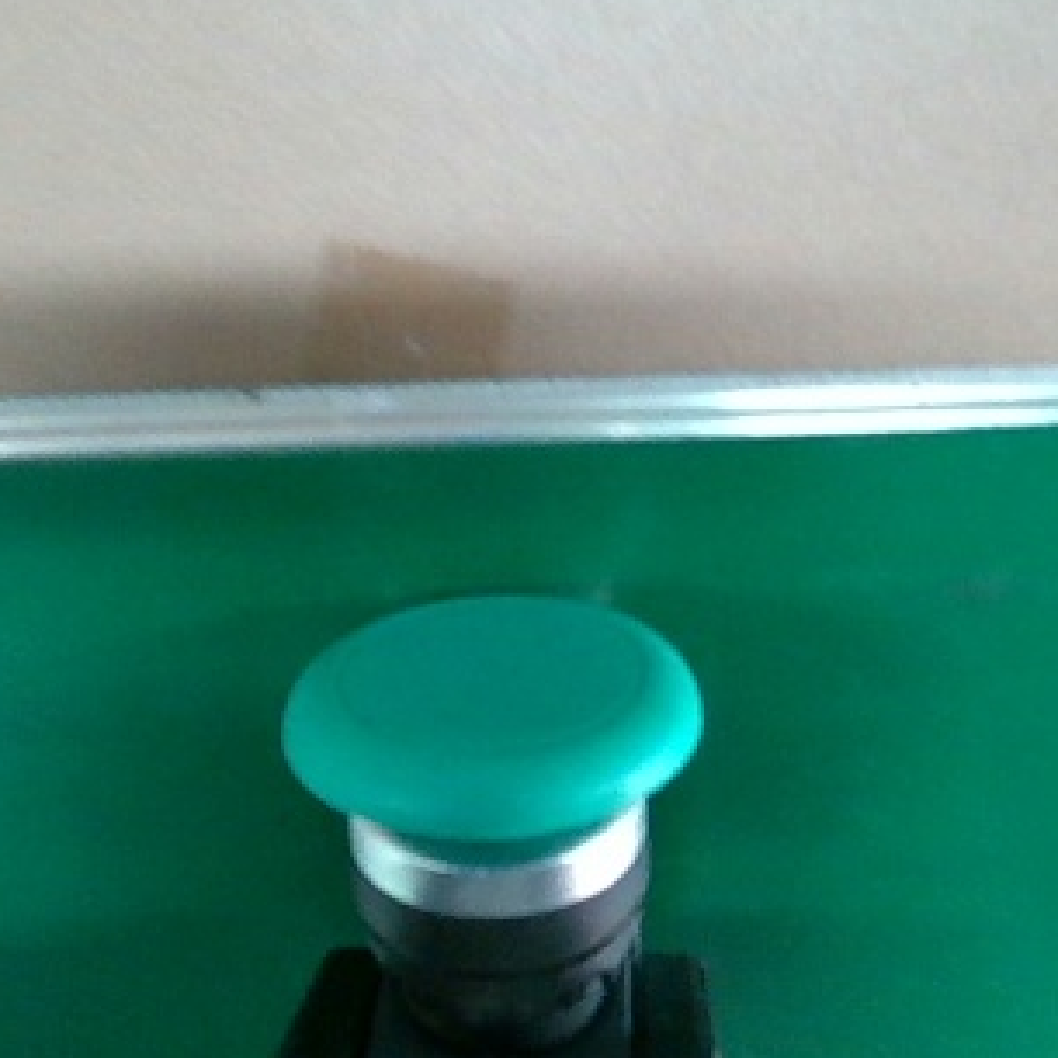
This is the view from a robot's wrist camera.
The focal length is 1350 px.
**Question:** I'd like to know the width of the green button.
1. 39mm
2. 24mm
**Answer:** 1. 39mm

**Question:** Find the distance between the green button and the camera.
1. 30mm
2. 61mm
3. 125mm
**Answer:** 3. 125mm

